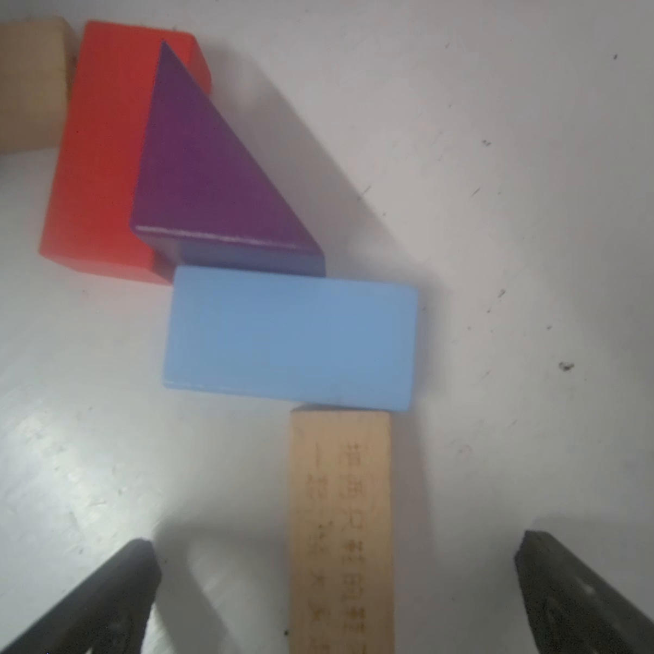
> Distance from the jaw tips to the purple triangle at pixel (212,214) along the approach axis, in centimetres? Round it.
Roughly 2 cm.
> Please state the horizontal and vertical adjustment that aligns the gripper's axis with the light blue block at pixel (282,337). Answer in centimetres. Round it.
Go 1 cm to the left and 5 cm up.
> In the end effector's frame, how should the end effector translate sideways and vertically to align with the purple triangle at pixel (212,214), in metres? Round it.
The in-plane displacement from the gripper axis to the purple triangle at pixel (212,214) amounts to 0.02 m to the left and 0.07 m up.
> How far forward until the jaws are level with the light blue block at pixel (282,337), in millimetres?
15 mm.
